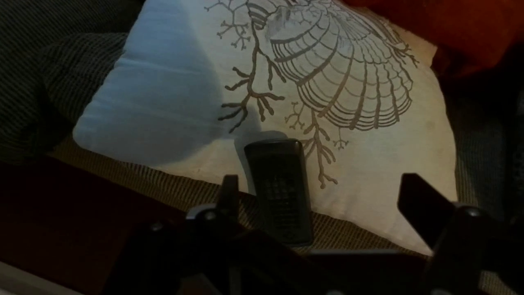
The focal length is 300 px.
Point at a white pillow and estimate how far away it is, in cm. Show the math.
Pixel: (376, 164)
Endpoints: (124, 48), (455, 150)
Span in pixels = √((455 - 124)² + (150 - 48)²) = 346 px
Physical span ≈ 37.5 cm
Depth = focal length · physical span / span in pixels = 300 · 37.5 / 346 = 32.5 cm
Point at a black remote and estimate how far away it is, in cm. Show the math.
Pixel: (282, 192)
Endpoints: (256, 197), (307, 190)
Span in pixels = √((307 - 256)² + (197 - 190)²) = 51 px
Physical span ≈ 5.1 cm
Depth = focal length · physical span / span in pixels = 300 · 5.1 / 51 = 30.0 cm
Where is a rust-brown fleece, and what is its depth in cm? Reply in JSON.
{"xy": [470, 37], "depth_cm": 43.5}
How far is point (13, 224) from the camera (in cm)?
51.3
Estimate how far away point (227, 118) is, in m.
0.284
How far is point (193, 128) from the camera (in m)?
0.280
